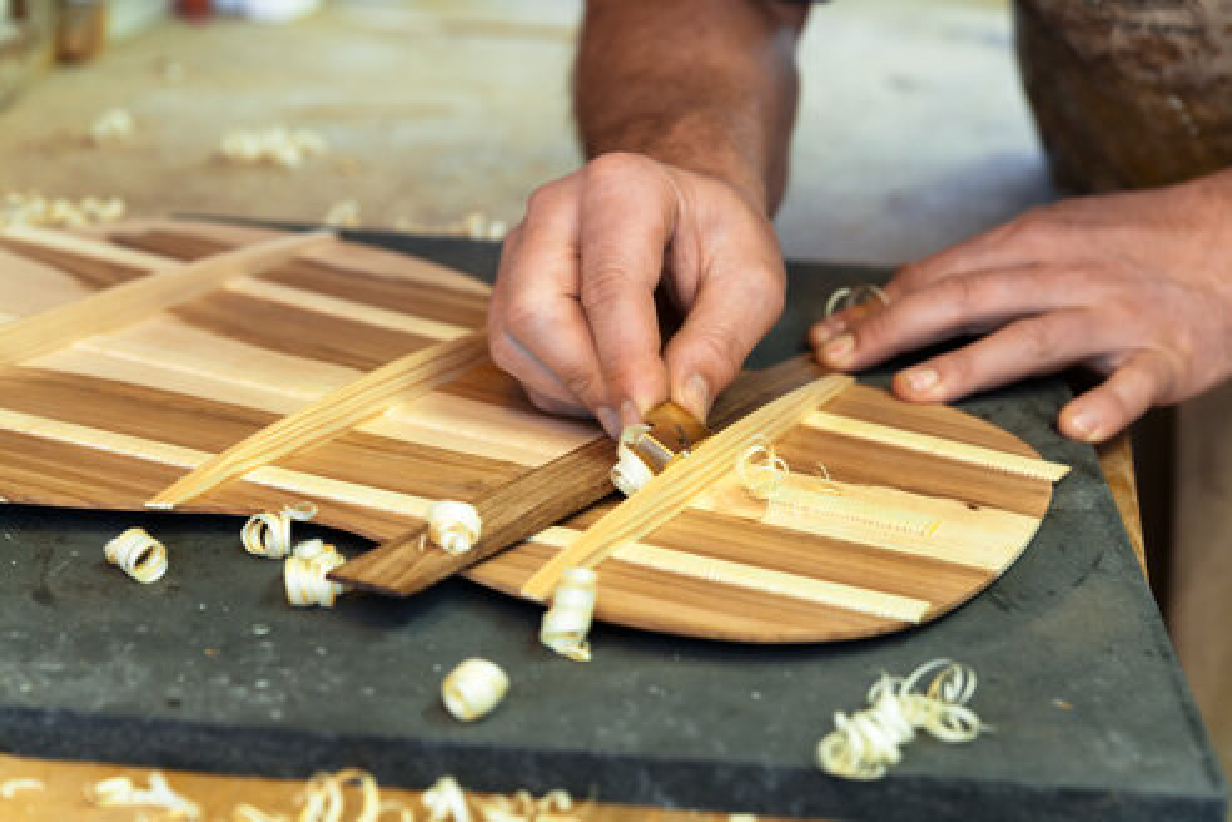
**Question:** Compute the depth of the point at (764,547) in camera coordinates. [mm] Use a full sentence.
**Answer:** The scene depth at the point at (764,547) is 693mm.

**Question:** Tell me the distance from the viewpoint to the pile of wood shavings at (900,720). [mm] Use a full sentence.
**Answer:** The distance between the lens and the pile of wood shavings at (900,720) is 623mm.

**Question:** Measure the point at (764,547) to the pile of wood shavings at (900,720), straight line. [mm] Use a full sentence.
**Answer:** The actual distance between the point at (764,547) and the pile of wood shavings at (900,720) is close to 91mm.

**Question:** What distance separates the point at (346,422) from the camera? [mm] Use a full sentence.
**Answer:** The point at (346,422) appears at a camera distance of 772mm.

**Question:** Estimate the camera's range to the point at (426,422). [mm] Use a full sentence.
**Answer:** The depth of the point at (426,422) is 785mm.

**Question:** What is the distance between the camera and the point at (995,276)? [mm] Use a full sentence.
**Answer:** The point at (995,276) appears at a camera distance of 876mm.

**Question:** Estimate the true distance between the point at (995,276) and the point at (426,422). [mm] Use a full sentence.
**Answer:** The real-world distance between the point at (995,276) and the point at (426,422) is approximately 251mm.

